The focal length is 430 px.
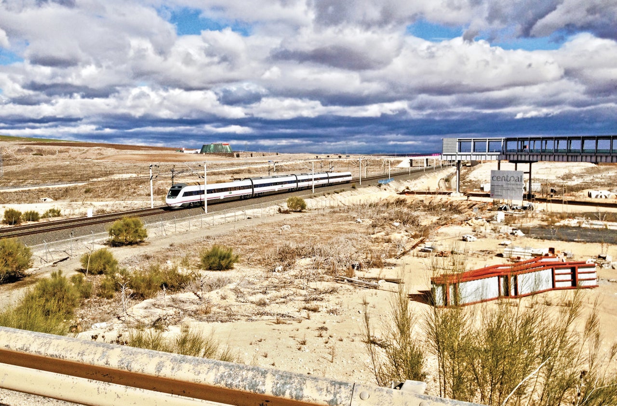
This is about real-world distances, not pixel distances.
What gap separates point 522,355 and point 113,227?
25.8 m

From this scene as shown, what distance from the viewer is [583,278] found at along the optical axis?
17469mm

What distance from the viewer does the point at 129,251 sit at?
24.3m

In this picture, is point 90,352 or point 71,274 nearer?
point 90,352

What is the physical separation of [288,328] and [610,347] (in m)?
8.54

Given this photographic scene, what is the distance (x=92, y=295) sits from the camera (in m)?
15.6

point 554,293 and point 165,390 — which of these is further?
point 554,293

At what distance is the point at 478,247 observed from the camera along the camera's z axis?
26188 millimetres

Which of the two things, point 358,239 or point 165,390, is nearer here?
point 165,390

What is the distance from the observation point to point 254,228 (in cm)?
3328

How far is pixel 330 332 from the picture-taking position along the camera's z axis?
1169cm

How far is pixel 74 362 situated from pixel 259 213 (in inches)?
1485

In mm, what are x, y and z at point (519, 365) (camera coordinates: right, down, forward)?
(2546, 1960, 5156)

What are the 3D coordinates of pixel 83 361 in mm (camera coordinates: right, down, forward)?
(-2153, 1516, 4098)

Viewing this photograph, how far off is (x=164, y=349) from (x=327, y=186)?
6423cm

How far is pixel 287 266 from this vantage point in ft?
66.8

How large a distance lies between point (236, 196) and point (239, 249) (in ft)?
88.5

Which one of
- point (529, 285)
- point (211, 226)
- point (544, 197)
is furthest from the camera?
point (544, 197)

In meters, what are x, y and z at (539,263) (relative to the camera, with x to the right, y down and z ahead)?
(9.51, 2.47, 17.61)

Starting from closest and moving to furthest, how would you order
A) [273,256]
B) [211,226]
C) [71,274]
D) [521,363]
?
[521,363]
[71,274]
[273,256]
[211,226]

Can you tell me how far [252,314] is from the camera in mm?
13406

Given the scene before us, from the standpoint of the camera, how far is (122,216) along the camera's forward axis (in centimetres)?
3544

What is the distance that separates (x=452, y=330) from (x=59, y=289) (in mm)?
13032
